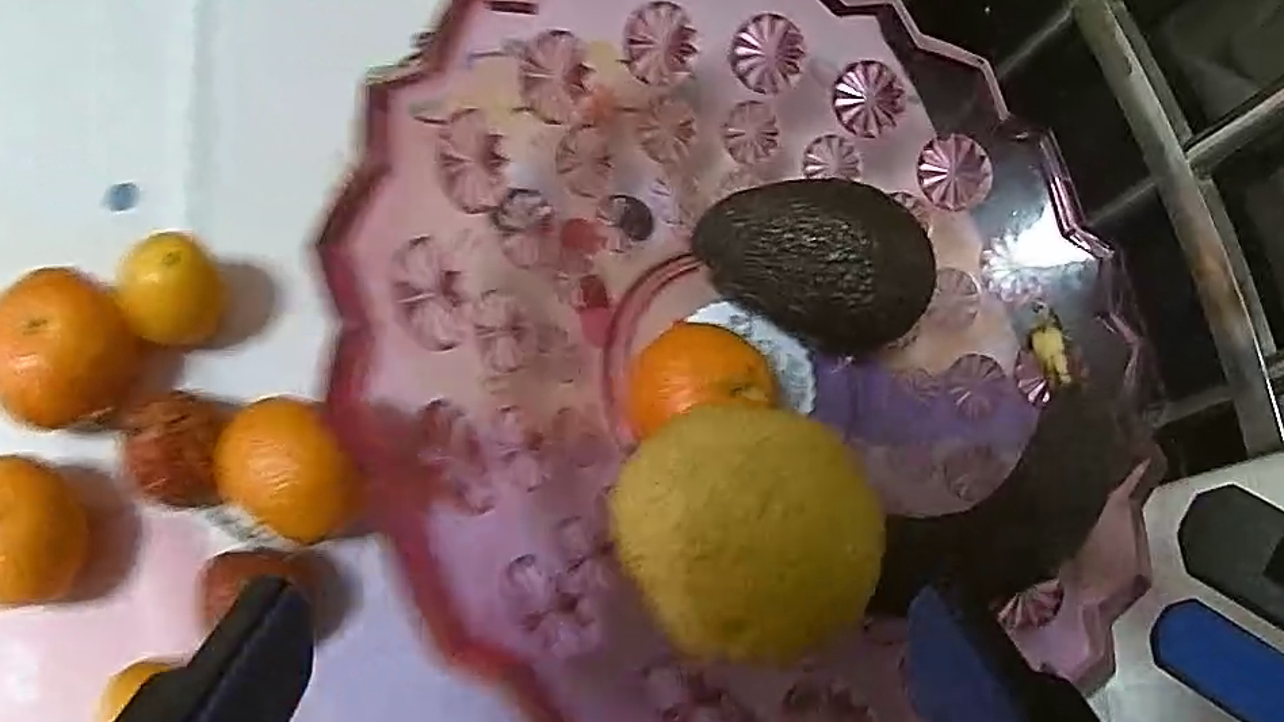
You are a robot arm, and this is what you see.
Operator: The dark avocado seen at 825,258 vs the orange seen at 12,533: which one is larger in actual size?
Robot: The dark avocado
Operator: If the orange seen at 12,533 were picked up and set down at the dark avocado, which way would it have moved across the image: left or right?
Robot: Right
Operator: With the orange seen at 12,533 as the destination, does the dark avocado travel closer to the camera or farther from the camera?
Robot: Closer
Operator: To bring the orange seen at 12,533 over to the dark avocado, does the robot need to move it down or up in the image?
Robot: Up
